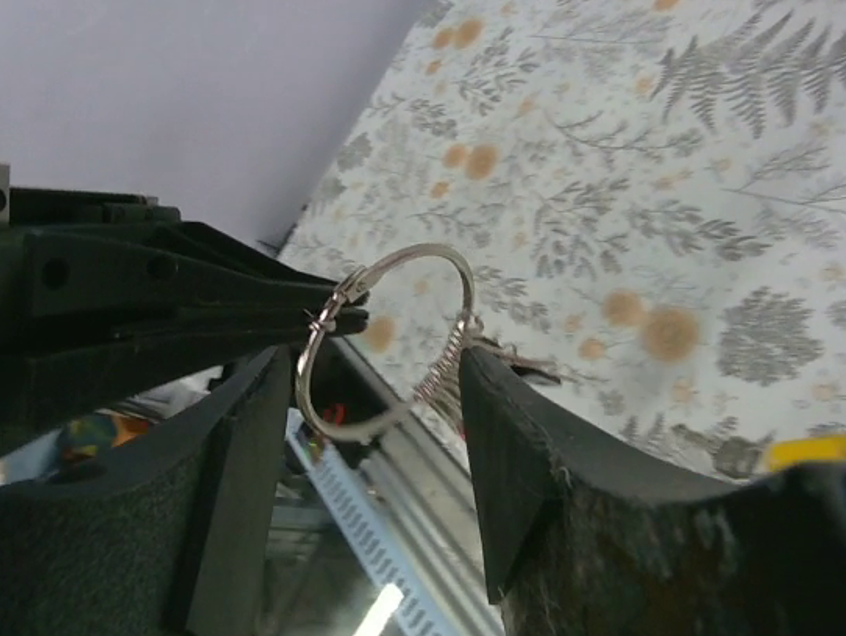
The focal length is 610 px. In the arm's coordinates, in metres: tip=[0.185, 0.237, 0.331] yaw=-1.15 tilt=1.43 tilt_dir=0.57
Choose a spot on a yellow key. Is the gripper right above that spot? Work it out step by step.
Yellow key: at (829, 447)
Where the gripper would land: (778, 498)
Offset right in the image ~ 0.033 m
Offset up in the image ~ 0.023 m
Image right, in the arm's axes = (cos(yaw), sin(yaw)) = (cos(-1.15), sin(-1.15)) = (0.408, -0.913)
Image up, in the arm's axes = (-sin(yaw), cos(yaw)) = (0.913, 0.408)
Move = offset right * image right + offset up * image up = 0.033 * (0.408, -0.913) + 0.023 * (0.913, 0.408) = (0.034, -0.021) m
Goal = tip + move = (0.185, 0.237) + (0.034, -0.021) = (0.219, 0.216) m
Length of the move = sqrt(0.034**2 + (-0.021)**2) = 0.040 m
Lined up (within 0.02 m)? 0.040 >= 0.02, so no
